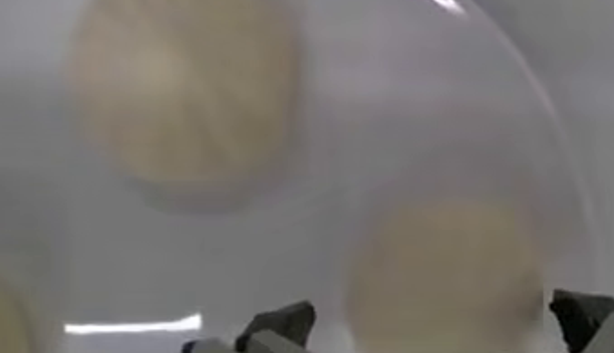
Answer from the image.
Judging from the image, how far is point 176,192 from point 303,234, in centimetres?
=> 5.3 cm
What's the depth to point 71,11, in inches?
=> 9.5 in
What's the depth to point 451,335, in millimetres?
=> 256 mm
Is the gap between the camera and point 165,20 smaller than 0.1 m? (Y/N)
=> N
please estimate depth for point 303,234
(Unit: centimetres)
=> 25.3 cm
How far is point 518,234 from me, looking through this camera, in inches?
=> 10.2 in
